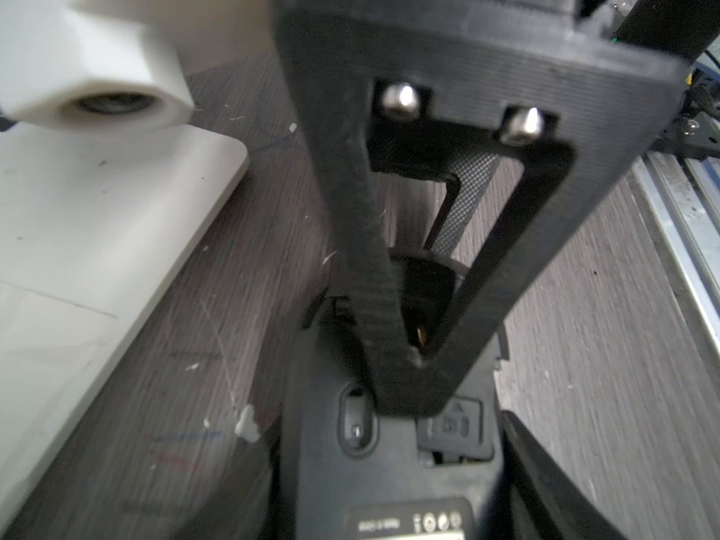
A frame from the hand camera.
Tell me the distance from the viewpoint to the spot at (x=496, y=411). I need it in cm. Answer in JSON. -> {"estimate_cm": 7.5}
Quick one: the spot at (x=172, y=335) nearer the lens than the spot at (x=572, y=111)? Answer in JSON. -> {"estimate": false}
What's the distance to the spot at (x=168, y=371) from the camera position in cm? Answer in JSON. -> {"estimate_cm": 10.8}
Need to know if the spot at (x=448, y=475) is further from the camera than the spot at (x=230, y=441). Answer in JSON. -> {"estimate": false}
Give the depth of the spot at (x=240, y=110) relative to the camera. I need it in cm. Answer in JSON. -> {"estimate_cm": 17.0}
